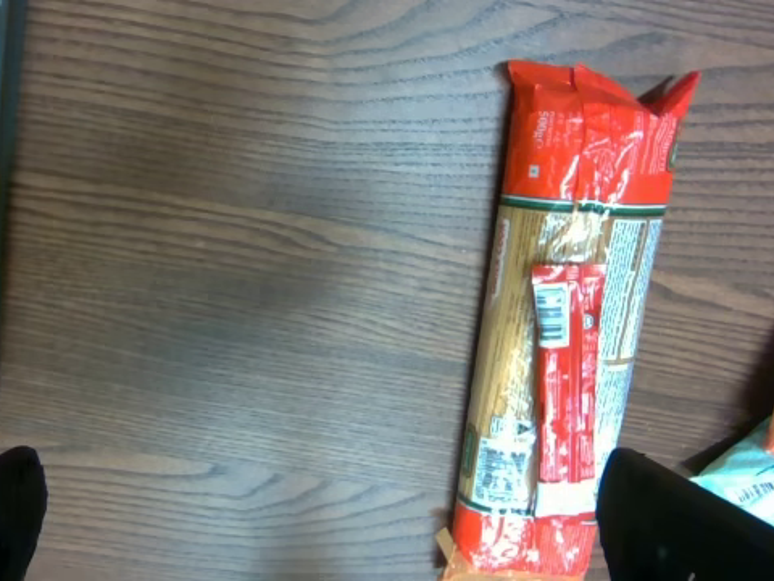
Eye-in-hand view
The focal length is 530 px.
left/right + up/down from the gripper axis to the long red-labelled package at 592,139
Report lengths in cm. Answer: right by 13.3 cm, up by 2.9 cm
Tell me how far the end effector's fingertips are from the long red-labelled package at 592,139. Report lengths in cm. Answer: 22.8 cm
